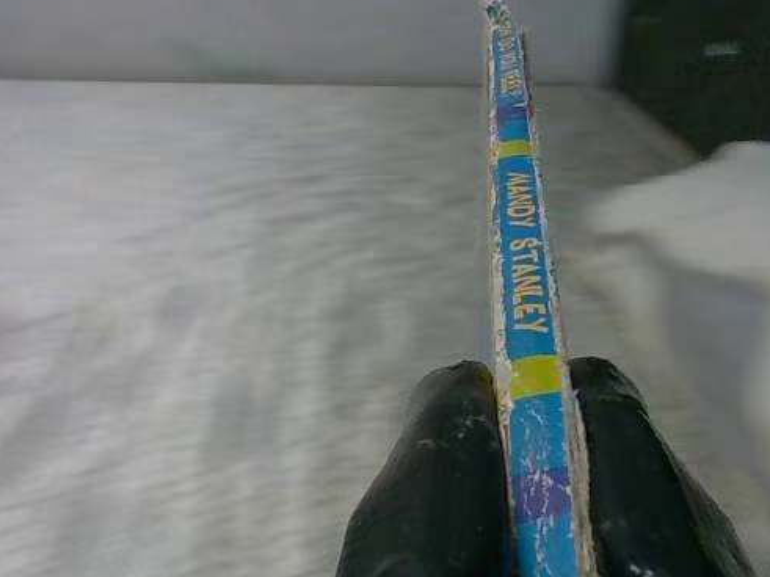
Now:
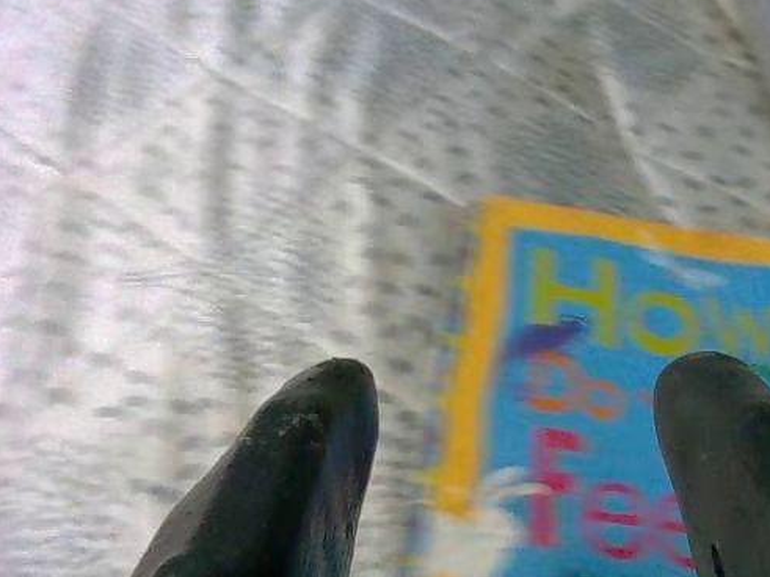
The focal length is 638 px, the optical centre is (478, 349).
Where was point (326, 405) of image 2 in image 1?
on the gripper
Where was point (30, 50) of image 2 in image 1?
[188, 405]
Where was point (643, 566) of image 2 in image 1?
out of view
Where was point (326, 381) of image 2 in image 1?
on the gripper
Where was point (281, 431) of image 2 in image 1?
on the gripper
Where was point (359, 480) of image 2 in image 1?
on the gripper
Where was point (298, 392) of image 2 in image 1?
on the gripper
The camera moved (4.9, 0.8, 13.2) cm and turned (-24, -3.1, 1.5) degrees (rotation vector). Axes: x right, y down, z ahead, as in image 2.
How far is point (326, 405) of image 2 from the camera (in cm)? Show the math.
In image 1: it moves with the camera, so can't triangulate
Depth ≈ 8.0 cm
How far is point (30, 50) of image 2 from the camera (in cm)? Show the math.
In image 1: (188, 405)
Lens distortion: small
Corrected for the turn = (188, 405) rotated by (24, 3.1, -1.5) degrees = (214, 139)
Parallax in x = 214 − 30 = 184 px
Pixels from centre = 214 − 478 = -264 px
Depth = (focal length × move right − pixels from centre × move ahead) / parallax = (638 × 4.9 − (-264) × 13.2) / 184 = (3126.2 − (-3484.8)) / 184 = 6611 / 184 = 35.9 cm
